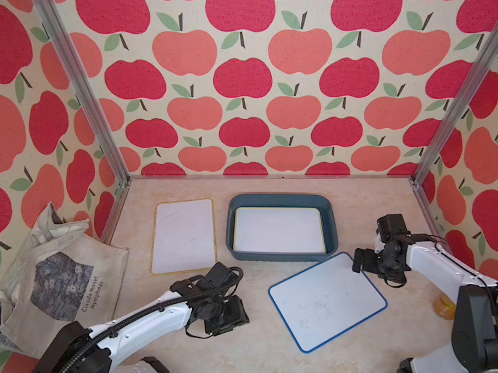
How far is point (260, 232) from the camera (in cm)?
105.2
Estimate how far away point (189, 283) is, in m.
0.638
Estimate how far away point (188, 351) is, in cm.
82.2
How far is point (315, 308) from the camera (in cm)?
89.5
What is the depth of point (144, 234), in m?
1.065
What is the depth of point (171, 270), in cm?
96.0
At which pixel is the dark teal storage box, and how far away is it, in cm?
(271, 228), 105.1 cm
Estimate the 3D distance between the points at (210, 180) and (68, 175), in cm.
49.4
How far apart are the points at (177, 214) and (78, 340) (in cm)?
69.9
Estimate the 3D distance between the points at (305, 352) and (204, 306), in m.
0.367
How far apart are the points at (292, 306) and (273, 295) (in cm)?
6.2
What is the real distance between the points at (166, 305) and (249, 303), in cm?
38.8
